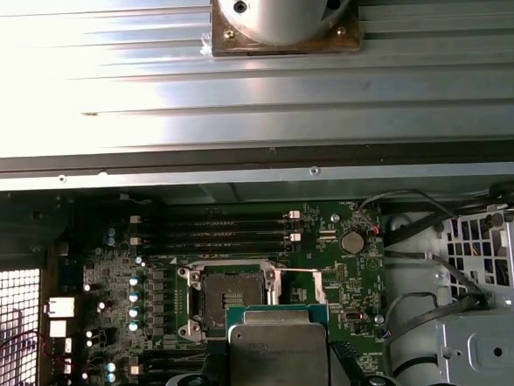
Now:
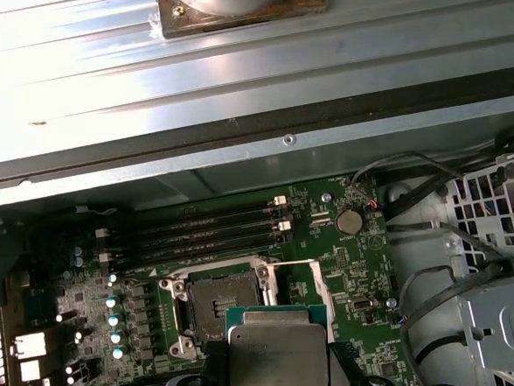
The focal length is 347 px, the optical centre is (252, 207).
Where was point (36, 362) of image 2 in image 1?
[64, 322]
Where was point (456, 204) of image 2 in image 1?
[449, 241]
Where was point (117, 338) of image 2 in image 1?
[134, 313]
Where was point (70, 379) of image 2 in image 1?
[89, 342]
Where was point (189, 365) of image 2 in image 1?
[193, 346]
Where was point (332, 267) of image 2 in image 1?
[331, 280]
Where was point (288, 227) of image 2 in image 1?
[298, 238]
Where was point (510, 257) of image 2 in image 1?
[486, 294]
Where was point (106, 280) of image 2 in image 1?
[131, 261]
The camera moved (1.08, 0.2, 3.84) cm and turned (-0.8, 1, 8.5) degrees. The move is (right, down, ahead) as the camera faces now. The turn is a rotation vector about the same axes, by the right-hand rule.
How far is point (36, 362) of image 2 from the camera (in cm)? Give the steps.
In image 1: (64, 322)
Lens distortion: small
Corrected for the turn = (64, 322) rotated by (0.8, -1, -8.5) degrees = (76, 345)
Disparity in x = 76 - 36 = 40 px
Pixels from centre = 76 - 252 = -176 px
Depth = (focal length * move right - pixels from centre * move ahead) / disparity = (347 * 1.08 - (-176) * 3.84) / 40 = (374.76 - (-675.84)) / 40 = 1050.6 / 40 = 26.3 cm
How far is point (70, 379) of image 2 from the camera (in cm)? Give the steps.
In image 1: (89, 342)
Lens distortion: small
Corrected for the turn = (89, 342) rotated by (0.8, -1, -8.5) degrees = (104, 361)
Disparity in x = 104 - 70 = 34 px
Pixels from centre = 104 - 252 = -148 px
Depth = (focal length * move right - pixels from centre * move ahead) / disparity = (347 * 1.08 - (-148) * 3.84) / 34 = (374.76 - (-568.32)) / 34 = 943.08 / 34 = 27.7 cm
